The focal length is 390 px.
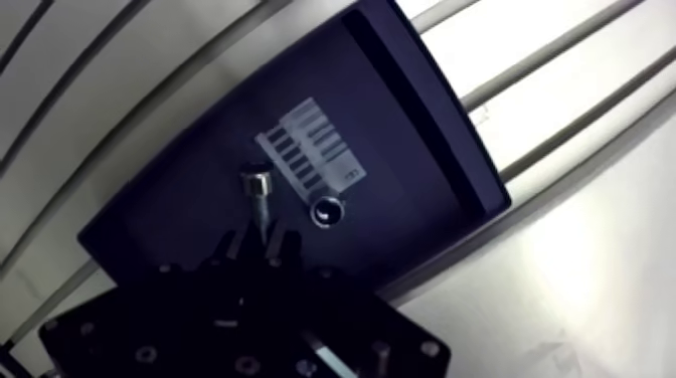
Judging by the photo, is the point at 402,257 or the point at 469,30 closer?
the point at 469,30

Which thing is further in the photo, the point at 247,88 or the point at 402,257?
the point at 402,257

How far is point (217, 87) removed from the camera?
189 mm

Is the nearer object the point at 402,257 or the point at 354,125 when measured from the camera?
the point at 354,125

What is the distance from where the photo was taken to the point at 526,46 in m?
0.183

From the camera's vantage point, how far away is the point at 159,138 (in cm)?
19.8

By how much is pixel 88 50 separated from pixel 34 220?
5.23 inches

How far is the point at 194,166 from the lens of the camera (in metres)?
0.198

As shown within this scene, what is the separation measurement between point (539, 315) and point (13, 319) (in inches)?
17.31

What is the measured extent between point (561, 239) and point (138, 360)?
0.238m

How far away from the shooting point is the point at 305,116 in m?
0.190

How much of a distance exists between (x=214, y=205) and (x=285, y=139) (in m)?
0.055

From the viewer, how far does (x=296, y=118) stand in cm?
19.0

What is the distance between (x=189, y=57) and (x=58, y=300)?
0.222 meters

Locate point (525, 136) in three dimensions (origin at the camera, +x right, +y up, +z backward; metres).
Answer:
(0.112, 0.037, -0.203)

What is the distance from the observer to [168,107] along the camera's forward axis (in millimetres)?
191

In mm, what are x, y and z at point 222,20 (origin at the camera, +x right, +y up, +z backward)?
(-57, 91, -176)

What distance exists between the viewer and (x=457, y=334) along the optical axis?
0.240 metres

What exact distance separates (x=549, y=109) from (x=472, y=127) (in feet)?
0.233

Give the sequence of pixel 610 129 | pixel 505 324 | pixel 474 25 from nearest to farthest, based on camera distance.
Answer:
pixel 474 25 < pixel 610 129 < pixel 505 324

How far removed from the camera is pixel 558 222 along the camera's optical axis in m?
0.212

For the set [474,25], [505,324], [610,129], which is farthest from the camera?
[505,324]

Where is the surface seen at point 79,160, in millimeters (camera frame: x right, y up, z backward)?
(-157, 24, -200)
